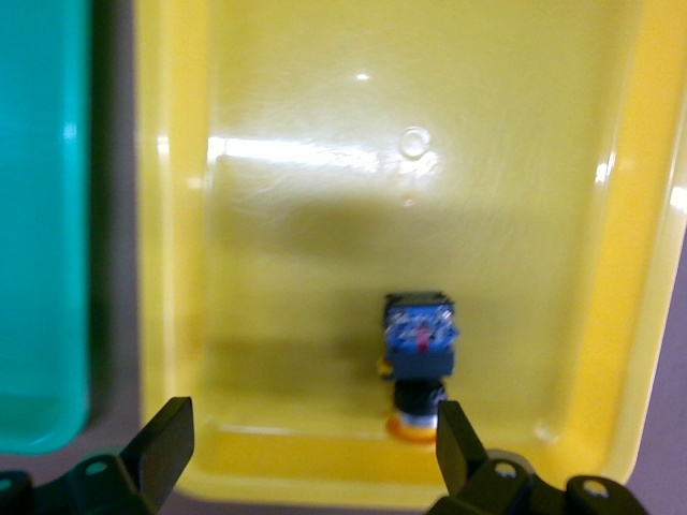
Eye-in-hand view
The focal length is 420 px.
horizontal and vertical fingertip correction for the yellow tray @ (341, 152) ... Right 0 inches, up 4 inches
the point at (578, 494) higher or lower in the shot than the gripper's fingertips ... Lower
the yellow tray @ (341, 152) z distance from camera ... 9 inches
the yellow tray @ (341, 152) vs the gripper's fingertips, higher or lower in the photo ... Higher
